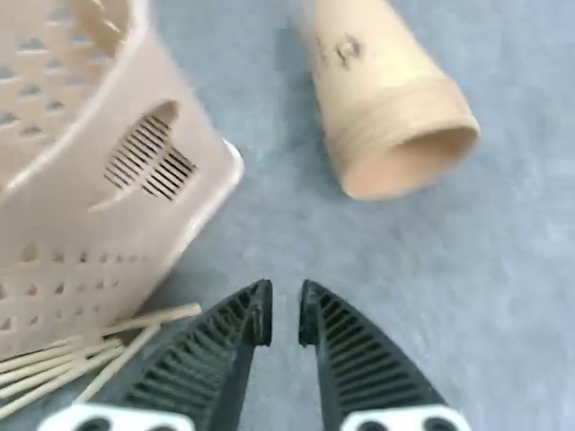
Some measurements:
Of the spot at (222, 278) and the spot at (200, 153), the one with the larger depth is the spot at (222, 278).
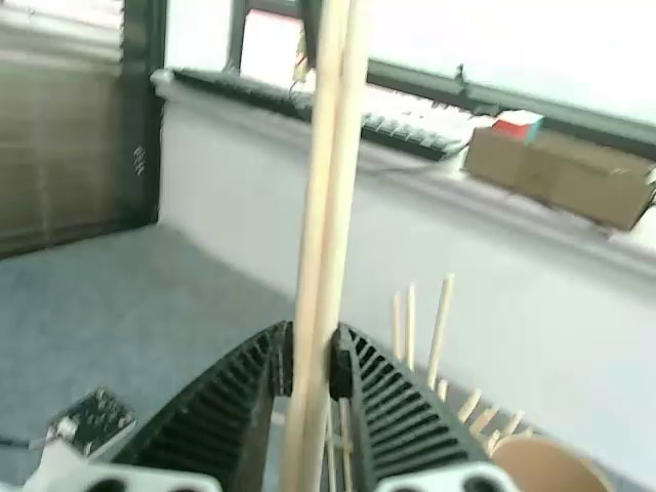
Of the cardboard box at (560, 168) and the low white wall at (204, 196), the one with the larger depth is the low white wall.
